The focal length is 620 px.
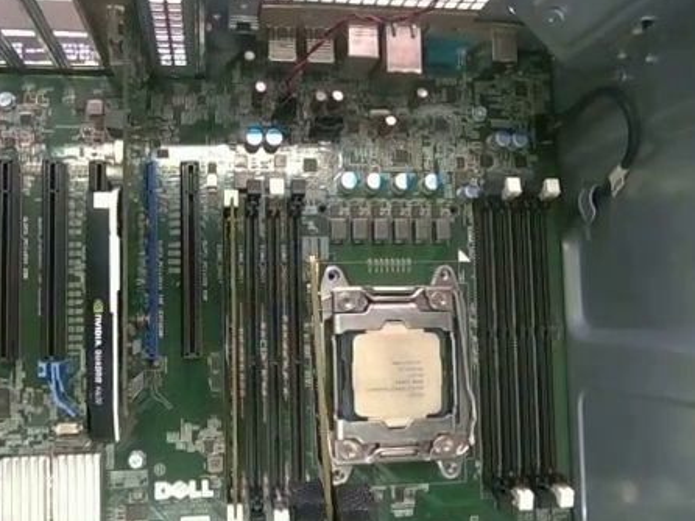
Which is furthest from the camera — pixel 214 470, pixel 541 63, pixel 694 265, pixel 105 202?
pixel 541 63

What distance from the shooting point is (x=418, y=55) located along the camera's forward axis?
0.29 metres

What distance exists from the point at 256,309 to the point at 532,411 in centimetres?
14.5

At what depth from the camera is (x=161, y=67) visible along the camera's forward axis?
27.6 cm

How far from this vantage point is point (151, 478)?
0.27m

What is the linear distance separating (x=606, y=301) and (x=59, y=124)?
268 millimetres

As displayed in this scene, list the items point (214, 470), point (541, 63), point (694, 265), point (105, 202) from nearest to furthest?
point (105, 202), point (694, 265), point (214, 470), point (541, 63)

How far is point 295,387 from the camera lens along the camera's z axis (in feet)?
0.94

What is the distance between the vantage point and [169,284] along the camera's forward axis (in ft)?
0.92

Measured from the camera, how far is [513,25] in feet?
0.97

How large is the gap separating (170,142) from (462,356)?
0.17m

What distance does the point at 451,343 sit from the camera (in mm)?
302

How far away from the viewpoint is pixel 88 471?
25.8 cm

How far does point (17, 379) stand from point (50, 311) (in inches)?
1.34

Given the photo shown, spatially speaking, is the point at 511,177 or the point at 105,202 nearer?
the point at 105,202

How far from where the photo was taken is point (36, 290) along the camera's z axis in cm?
26.6

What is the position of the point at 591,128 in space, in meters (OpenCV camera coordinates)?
(0.115, -0.062, 0.302)

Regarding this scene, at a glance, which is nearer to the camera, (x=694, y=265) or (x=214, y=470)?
(x=694, y=265)

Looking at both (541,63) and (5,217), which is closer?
(5,217)

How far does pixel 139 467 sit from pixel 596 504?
216mm

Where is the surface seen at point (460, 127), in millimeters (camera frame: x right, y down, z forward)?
(56, -67, 319)

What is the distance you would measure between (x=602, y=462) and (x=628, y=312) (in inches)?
2.86

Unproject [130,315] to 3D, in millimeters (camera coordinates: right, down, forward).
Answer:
(-79, 20, 219)
